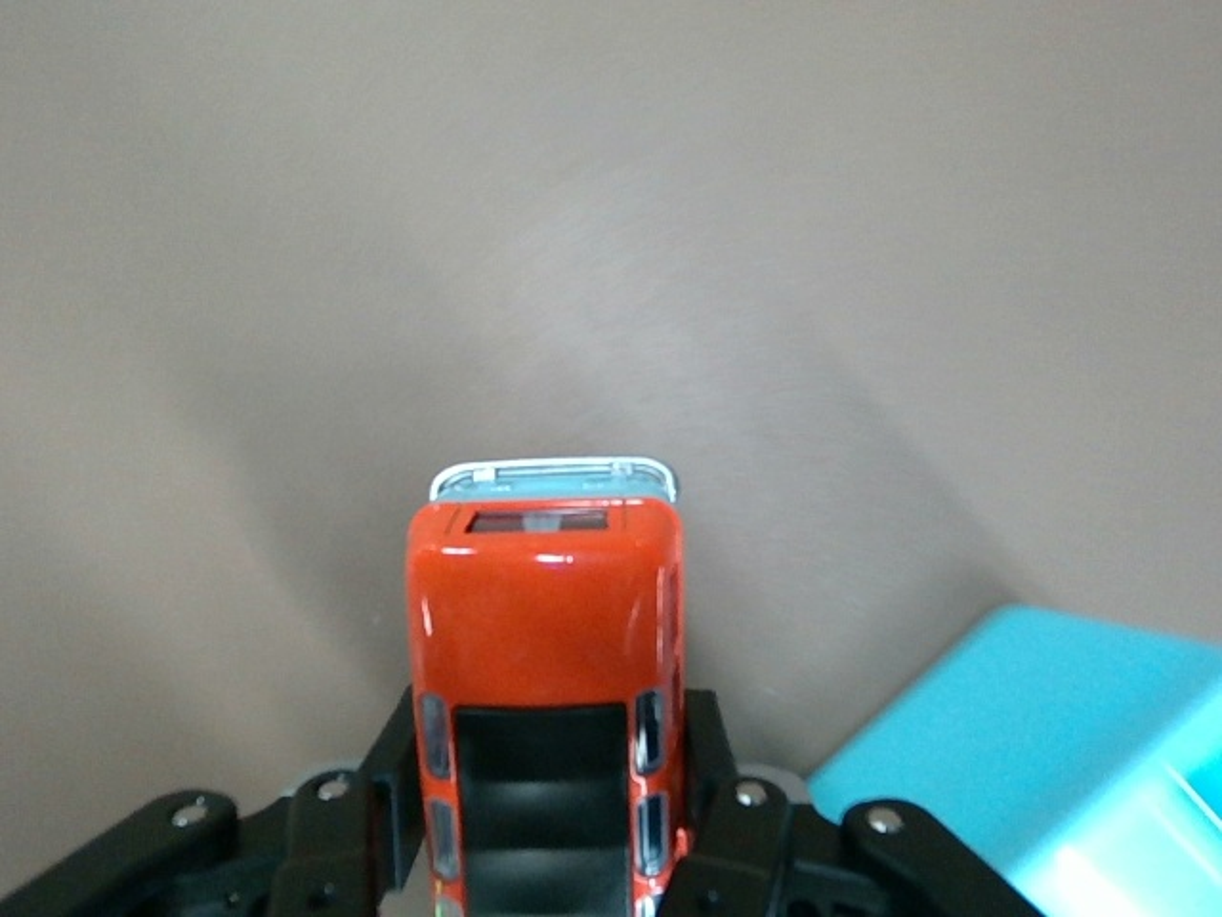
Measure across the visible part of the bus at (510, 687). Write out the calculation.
True size ≈ 4.3 cm
Edges: (413, 689), (682, 686)
Size in the image = sqrt((682 - 413)^2 + (689 - 686)^2) = 269 px
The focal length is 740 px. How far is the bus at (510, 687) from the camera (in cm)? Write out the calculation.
Distance from the camera = focal length * true size / size in the image = 740 * 4.3 / 269 = 11.8 cm
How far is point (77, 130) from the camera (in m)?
0.239
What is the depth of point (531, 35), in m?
0.240
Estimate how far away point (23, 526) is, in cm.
24.0
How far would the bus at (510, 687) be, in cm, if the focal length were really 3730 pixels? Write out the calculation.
Distance from the camera = focal length * true size / size in the image = 3730 * 4.3 / 269 = 59.6 cm
